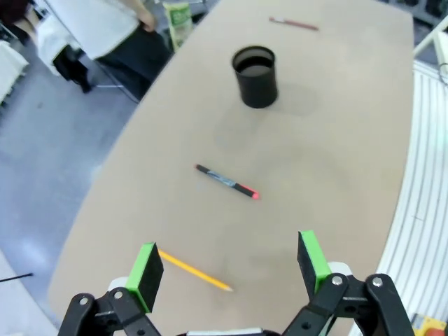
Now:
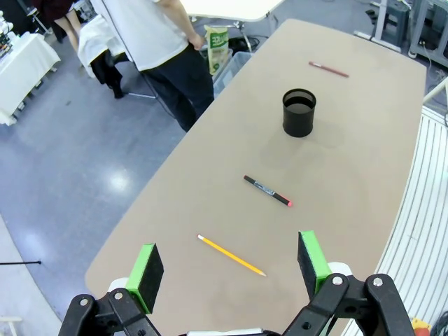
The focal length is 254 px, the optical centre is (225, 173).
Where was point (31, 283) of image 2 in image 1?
[26, 297]
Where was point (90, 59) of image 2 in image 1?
[52, 57]
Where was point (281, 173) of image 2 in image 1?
[242, 156]
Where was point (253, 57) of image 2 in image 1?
[203, 22]
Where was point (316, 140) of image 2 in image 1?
[283, 109]
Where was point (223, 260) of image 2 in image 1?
[179, 274]
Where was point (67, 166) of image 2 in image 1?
[44, 171]
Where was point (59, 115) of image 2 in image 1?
[32, 120]
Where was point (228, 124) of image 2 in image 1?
[175, 104]
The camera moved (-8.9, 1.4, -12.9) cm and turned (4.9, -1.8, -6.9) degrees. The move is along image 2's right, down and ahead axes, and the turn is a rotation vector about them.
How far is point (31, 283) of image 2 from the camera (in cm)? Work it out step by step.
In image 1: (26, 297)
Lens distortion: too large to triangulate
Estimated depth ≈ 157.7 cm
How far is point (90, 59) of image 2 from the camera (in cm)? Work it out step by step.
In image 1: (52, 57)
Lens distortion: too large to triangulate
Estimated depth ≈ 182.0 cm
